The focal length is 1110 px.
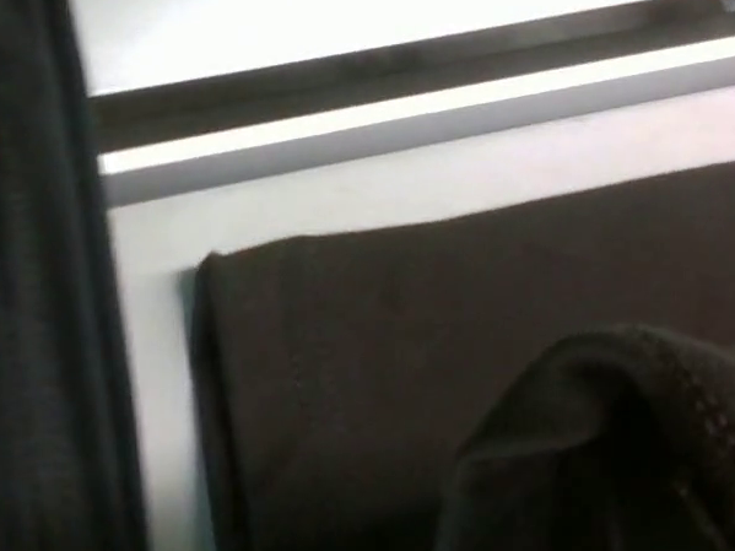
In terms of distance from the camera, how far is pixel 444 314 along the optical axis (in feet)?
0.73

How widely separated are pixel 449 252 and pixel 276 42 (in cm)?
5.5

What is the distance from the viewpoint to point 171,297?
21.3cm

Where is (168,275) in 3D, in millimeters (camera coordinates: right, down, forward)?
(-39, 0, 213)

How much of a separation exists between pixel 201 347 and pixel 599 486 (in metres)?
0.12

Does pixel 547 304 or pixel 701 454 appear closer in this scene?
pixel 701 454

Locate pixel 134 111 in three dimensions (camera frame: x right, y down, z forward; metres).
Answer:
(-0.045, -0.032, 0.212)

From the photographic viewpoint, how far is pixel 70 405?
196mm

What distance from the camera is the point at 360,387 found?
8.37 inches

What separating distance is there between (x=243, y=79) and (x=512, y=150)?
0.200 feet

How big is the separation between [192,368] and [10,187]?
0.05 metres

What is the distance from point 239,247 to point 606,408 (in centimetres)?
11.9

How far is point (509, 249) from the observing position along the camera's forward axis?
0.23m

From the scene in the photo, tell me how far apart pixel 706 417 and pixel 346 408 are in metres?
0.11

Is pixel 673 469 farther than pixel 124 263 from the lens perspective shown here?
No

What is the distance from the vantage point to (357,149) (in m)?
0.23

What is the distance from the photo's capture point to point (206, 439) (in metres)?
0.21

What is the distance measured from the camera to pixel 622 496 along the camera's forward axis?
104 millimetres

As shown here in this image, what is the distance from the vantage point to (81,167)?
0.20m

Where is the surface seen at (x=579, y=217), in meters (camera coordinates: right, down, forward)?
(0.044, -0.012, 0.240)
